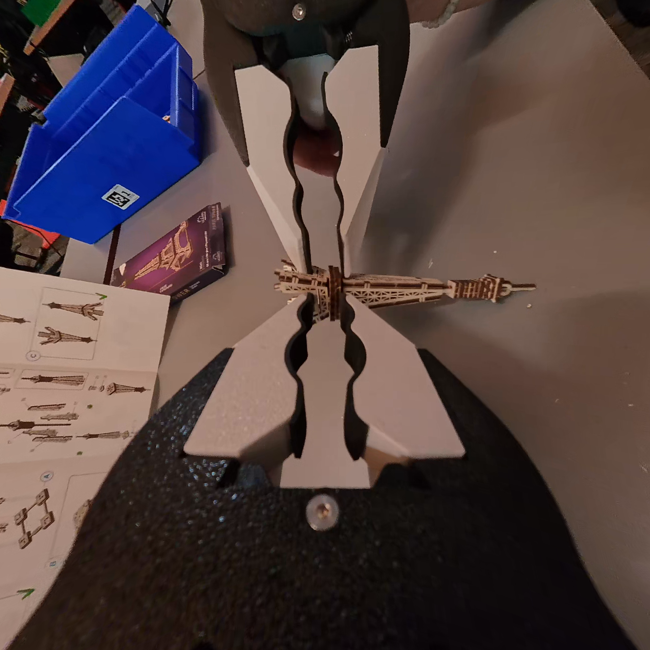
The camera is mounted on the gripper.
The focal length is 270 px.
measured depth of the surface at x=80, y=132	48 centimetres
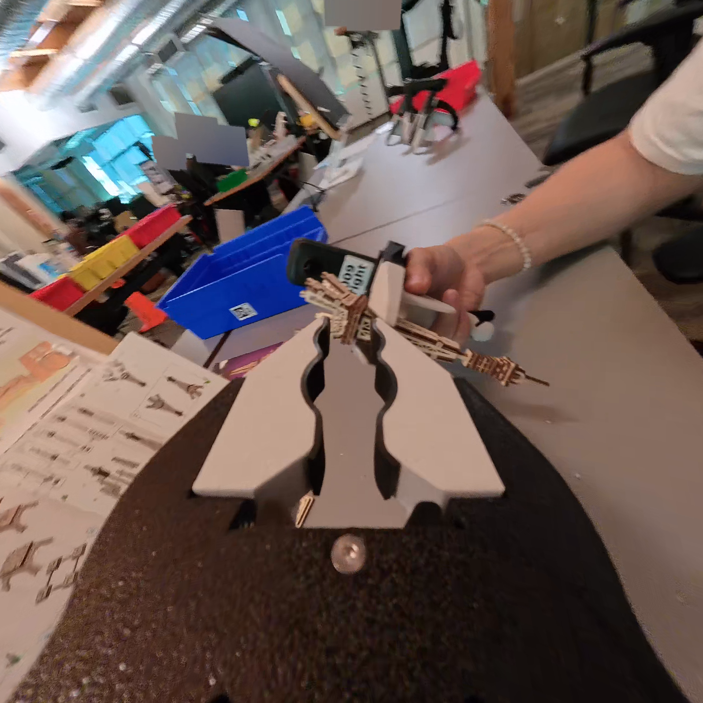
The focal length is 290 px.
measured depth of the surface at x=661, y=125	26 centimetres
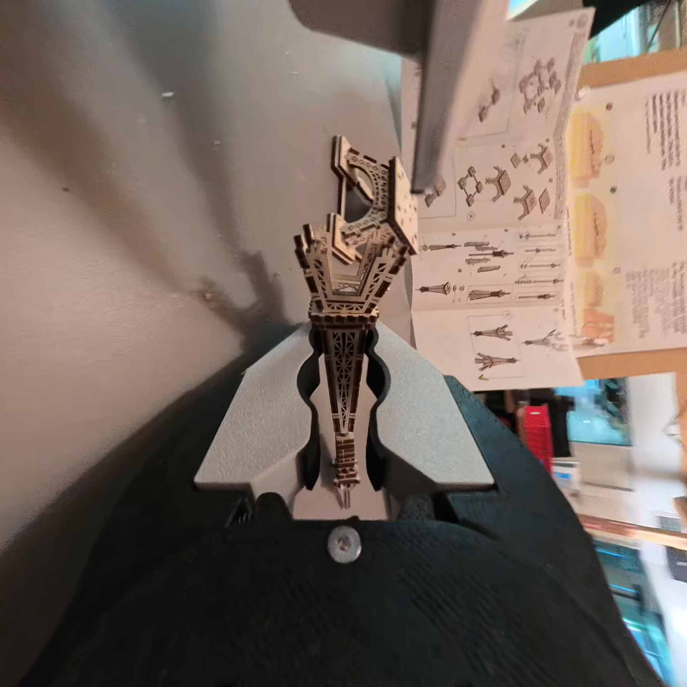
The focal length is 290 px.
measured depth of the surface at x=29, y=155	7 centimetres
